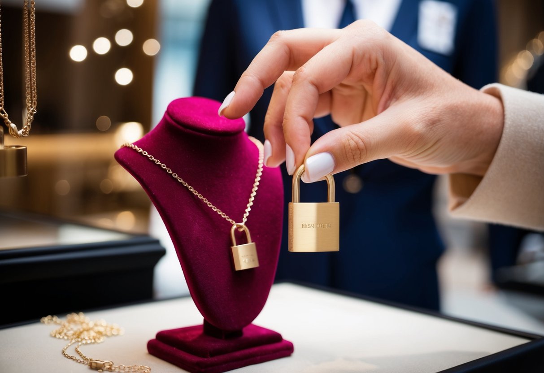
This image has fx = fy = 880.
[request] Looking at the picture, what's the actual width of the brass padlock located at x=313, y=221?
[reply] 0.026 m.
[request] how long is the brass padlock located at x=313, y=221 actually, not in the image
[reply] 0.045 m.
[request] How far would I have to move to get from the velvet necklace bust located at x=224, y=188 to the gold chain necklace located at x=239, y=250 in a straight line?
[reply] 0.038 m.
